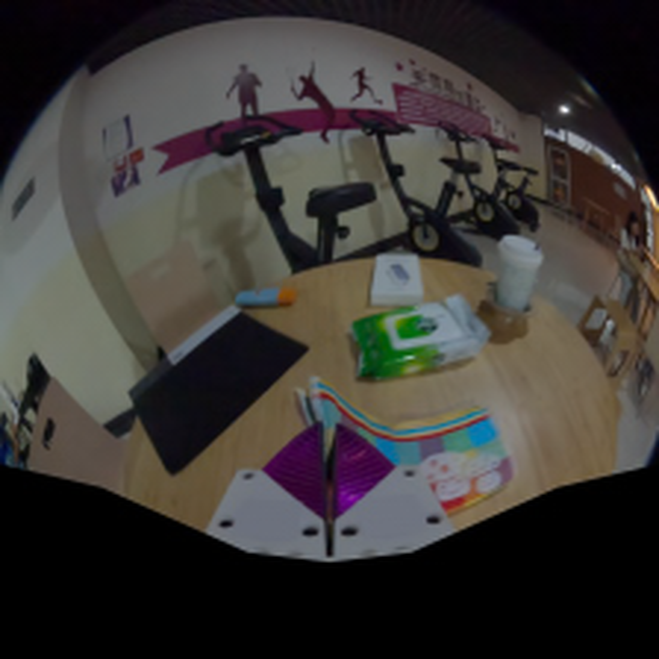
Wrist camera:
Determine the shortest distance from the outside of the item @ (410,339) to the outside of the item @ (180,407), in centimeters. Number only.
8.2
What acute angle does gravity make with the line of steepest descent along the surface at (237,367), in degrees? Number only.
87
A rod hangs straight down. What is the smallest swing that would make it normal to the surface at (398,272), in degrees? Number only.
3
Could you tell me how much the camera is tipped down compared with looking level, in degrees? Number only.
39
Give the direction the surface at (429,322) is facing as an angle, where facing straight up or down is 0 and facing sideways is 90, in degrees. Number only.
4
